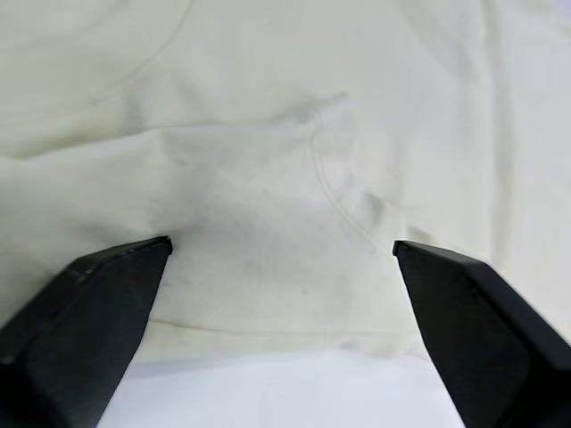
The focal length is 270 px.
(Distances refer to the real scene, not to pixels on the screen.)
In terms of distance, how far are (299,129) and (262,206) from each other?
0.118 feet

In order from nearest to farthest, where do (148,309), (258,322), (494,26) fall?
(148,309) < (258,322) < (494,26)

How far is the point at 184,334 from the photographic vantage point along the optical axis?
0.331 feet

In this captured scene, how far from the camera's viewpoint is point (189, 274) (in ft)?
0.325

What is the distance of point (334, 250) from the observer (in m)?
0.119

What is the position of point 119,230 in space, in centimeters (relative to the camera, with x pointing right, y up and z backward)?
(-5.5, 0.0, -9.0)

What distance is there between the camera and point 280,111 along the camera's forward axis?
0.382 ft

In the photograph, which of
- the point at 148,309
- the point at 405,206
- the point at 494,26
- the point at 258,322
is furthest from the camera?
the point at 494,26

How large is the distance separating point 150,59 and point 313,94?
0.067 metres

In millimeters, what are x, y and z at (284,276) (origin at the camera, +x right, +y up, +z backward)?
(0, -20, -112)

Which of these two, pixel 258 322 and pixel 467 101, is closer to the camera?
pixel 258 322

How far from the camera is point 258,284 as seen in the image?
108 millimetres

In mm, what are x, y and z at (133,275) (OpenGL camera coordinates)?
(-42, -13, -76)

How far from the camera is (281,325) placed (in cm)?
11.4

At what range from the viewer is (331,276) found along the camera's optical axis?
119 mm

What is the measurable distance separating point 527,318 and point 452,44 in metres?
0.188

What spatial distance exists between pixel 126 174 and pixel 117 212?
0.043ft

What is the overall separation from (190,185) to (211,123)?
2.7 cm

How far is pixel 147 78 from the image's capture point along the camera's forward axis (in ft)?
0.326

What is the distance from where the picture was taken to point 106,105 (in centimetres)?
9.4

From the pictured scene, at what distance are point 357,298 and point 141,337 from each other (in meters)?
0.087

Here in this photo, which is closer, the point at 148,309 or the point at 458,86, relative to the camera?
the point at 148,309

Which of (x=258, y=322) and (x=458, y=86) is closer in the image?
(x=258, y=322)
